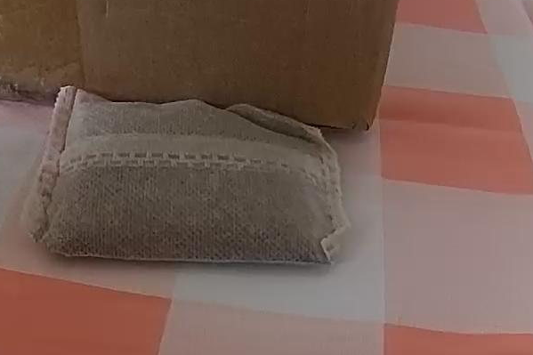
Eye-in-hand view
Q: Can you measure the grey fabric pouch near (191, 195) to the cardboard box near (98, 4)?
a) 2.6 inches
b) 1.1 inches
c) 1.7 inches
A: a
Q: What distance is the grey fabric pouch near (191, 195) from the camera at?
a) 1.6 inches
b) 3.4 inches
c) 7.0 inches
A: c
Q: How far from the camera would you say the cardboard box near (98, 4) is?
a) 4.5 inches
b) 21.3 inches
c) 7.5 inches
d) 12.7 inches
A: c
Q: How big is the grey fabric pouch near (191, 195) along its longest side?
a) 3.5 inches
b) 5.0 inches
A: a
